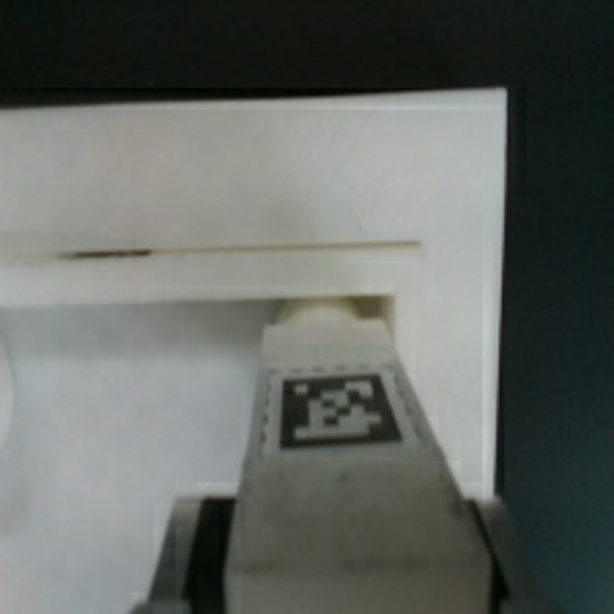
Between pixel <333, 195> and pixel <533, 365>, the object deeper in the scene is pixel <533, 365>.
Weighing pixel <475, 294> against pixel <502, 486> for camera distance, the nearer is pixel <475, 294>.
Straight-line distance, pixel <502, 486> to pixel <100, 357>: 5 in.
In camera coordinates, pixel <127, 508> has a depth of 6 in.
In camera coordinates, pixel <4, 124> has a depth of 4 in.
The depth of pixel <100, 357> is 6 in.
